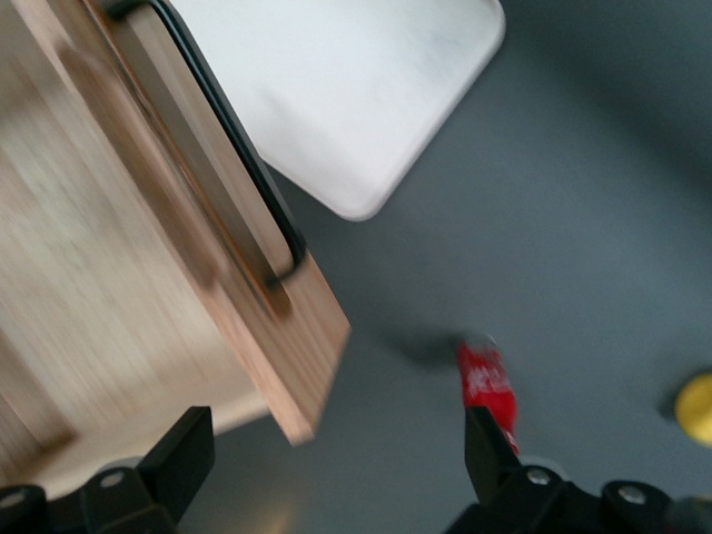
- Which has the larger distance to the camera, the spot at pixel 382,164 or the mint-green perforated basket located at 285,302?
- no mint-green perforated basket visible
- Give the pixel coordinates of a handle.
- 246,156
